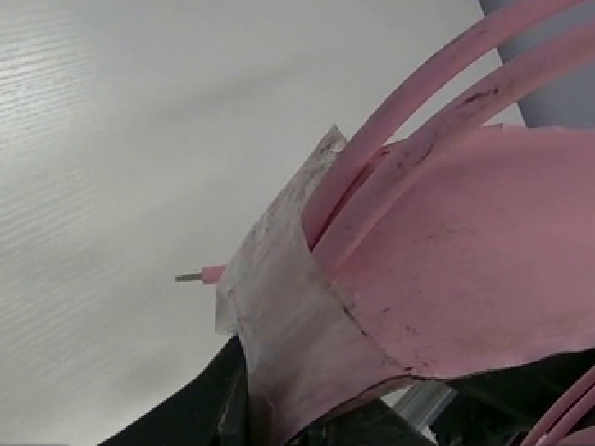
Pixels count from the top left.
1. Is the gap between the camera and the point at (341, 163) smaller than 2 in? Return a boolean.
False
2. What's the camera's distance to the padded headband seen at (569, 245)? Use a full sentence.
The padded headband seen at (569, 245) is at a depth of 3.5 in.
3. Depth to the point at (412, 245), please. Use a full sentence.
Seen from the camera, the point at (412, 245) lies at a depth of 3.7 in.
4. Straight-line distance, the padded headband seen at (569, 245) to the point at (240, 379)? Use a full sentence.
From the padded headband seen at (569, 245) to the point at (240, 379) it is 2.1 in.
